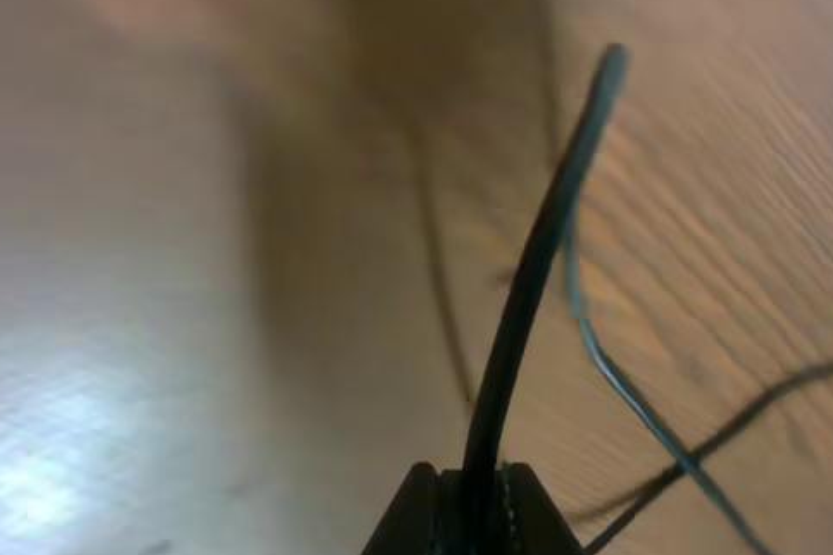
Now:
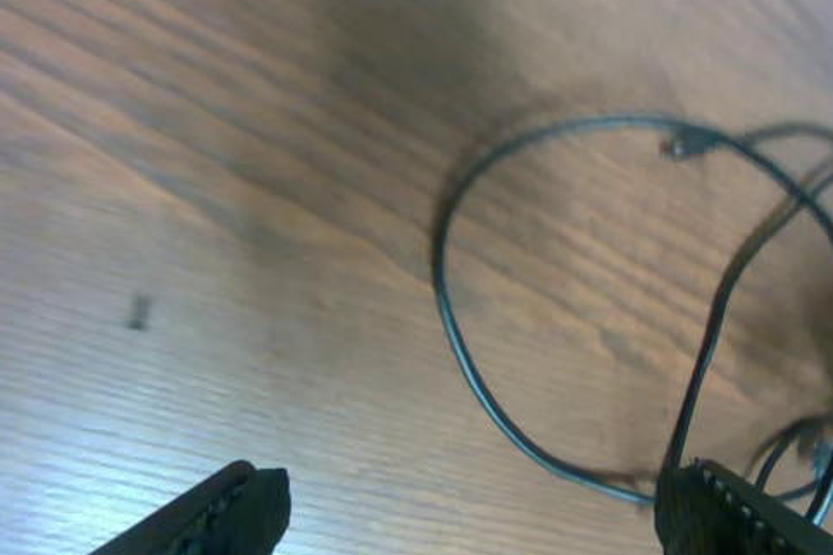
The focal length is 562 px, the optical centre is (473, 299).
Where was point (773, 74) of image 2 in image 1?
out of view
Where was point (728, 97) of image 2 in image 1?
out of view
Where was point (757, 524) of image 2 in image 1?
on the gripper
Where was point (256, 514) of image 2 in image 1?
on the gripper
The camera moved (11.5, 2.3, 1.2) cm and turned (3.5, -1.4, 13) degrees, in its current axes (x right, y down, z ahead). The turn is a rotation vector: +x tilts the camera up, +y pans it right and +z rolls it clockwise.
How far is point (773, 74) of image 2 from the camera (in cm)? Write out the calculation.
In image 1: out of view, so can't triangulate
Depth by eye ≈ 30.9 cm
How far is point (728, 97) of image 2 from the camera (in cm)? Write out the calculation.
In image 1: out of view, so can't triangulate
Depth by eye ≈ 29.5 cm
